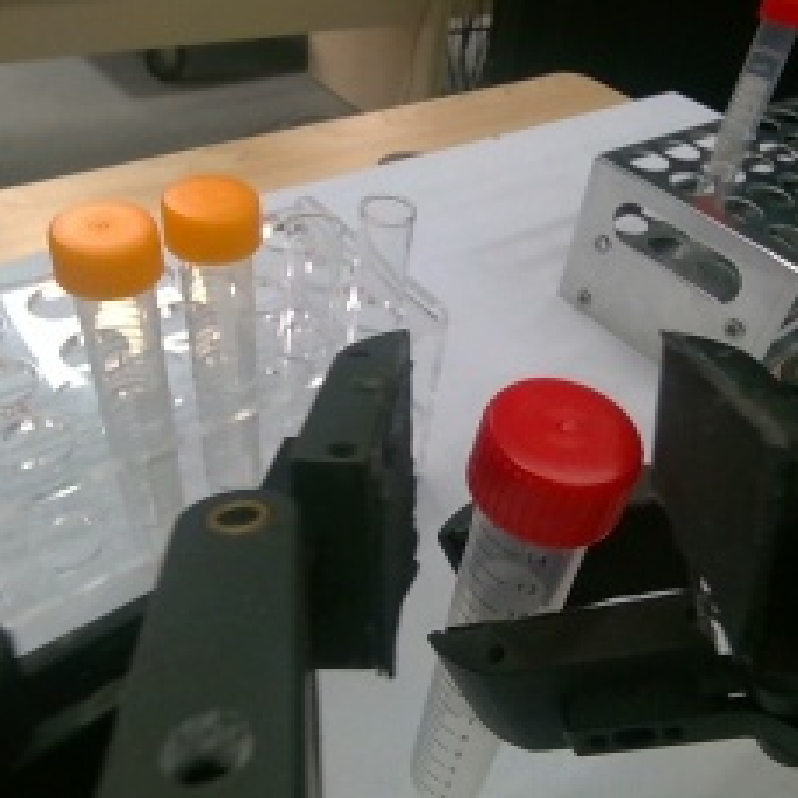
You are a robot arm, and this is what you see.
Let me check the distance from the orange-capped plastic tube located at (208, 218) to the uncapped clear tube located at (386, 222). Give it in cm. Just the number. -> 5.3
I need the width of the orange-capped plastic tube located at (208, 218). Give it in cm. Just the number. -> 2.0
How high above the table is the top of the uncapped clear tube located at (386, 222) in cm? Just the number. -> 10.6
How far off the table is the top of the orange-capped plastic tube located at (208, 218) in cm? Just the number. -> 12.3
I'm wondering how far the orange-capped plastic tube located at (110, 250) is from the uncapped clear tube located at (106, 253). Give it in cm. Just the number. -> 0.1
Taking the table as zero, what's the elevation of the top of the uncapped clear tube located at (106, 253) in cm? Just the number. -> 12.3
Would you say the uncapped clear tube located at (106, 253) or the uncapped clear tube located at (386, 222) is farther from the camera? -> uncapped clear tube located at (386, 222)
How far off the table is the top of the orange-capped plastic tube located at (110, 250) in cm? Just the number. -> 12.3
